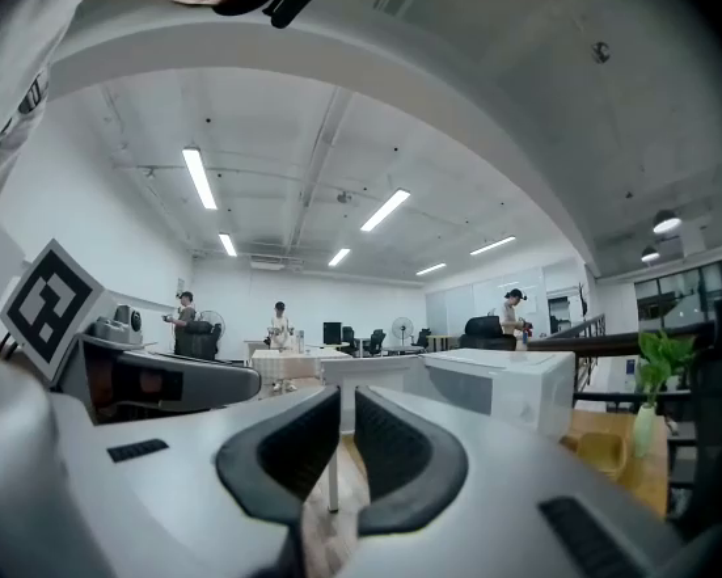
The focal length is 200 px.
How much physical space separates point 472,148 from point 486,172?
2.189 meters

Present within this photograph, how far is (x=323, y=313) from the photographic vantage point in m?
5.143

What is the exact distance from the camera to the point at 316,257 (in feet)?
17.226

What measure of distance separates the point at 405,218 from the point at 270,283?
12.315ft

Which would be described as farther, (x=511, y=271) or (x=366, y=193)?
(x=511, y=271)

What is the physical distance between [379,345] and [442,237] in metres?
3.046

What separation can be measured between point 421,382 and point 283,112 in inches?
104.25

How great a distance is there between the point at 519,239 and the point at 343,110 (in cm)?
452.3

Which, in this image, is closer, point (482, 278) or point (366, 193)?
point (366, 193)

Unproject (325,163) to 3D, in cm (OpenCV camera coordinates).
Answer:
(-45.6, -168.9, 236.5)

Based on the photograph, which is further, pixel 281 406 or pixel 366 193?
pixel 366 193

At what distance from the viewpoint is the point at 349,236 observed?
14.627 feet

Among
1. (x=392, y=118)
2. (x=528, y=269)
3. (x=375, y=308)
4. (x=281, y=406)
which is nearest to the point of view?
(x=281, y=406)

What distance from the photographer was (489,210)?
3.357 metres

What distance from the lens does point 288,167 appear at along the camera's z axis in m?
2.398

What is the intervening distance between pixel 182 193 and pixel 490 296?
6.679 m

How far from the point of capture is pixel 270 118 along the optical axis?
1.660 meters

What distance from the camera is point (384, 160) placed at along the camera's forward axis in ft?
8.190

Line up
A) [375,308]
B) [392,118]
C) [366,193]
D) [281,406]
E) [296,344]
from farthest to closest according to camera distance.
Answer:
[375,308], [366,193], [296,344], [392,118], [281,406]

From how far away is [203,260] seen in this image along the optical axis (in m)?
4.580

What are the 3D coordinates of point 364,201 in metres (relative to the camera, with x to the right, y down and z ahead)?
(0.081, -1.562, 3.353)

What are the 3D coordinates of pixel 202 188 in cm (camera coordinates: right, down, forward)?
(-192.3, -125.5, 184.9)

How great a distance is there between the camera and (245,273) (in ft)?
15.991
